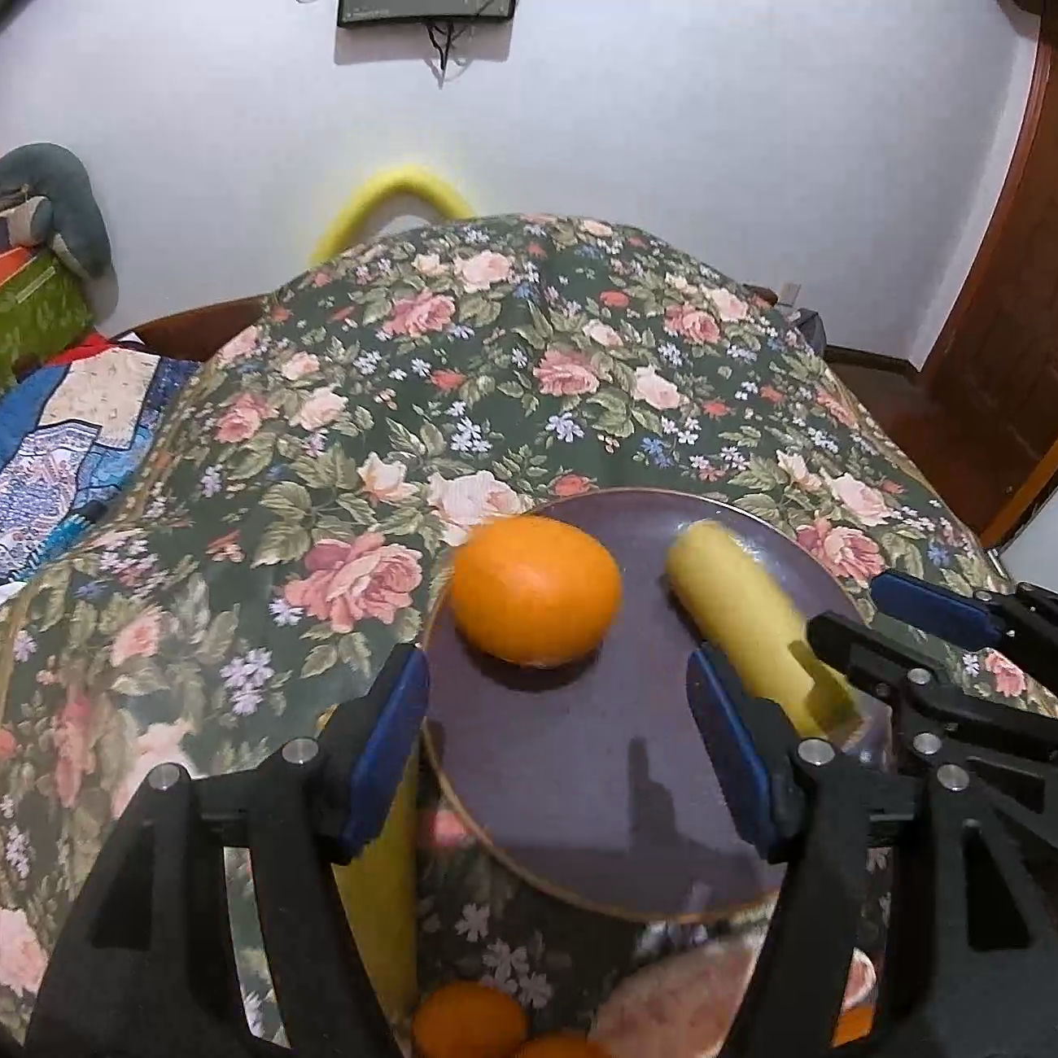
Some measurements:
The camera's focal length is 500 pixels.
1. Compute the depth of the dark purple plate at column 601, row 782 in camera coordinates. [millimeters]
That's 161 mm.
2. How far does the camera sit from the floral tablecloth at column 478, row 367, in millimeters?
335 mm.
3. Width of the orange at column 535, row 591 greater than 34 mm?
Yes.
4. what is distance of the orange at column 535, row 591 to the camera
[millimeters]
The orange at column 535, row 591 sits about 164 mm away.
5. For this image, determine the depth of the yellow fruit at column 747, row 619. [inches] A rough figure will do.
That's 7 in.
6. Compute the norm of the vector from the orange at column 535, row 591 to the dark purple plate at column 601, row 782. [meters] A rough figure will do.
Straight line: 0.07 m.
